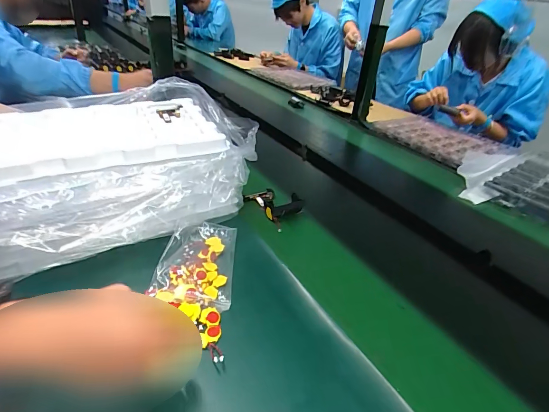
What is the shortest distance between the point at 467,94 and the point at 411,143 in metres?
0.43

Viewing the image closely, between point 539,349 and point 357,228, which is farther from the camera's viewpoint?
point 357,228

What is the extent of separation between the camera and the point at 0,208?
17.22 inches

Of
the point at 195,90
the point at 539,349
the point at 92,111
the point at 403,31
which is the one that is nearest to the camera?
the point at 539,349

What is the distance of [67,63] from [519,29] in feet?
4.44

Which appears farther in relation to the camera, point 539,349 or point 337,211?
point 337,211

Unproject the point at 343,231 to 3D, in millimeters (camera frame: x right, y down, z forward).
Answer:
(138, 51, 673)

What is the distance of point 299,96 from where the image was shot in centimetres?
137.7

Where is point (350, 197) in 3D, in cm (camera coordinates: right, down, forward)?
(17.4, -2.0, 76.9)

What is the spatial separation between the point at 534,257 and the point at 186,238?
74.4cm

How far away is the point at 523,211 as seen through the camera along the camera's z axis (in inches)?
29.37

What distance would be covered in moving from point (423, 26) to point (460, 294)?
4.614 feet

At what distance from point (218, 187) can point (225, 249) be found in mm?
114

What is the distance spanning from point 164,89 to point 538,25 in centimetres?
128.8

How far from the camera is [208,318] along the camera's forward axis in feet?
1.44

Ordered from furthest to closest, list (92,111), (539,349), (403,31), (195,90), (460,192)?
(403,31) → (460,192) → (195,90) → (92,111) → (539,349)

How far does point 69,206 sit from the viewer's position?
47.6cm

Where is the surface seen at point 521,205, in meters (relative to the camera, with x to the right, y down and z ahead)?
(0.549, -0.001, 0.747)

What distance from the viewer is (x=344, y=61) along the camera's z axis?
1.83 metres

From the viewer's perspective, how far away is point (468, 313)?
0.53 meters

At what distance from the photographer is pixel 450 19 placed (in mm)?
1465

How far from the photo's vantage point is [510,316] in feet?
1.69

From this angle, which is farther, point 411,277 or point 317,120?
point 317,120
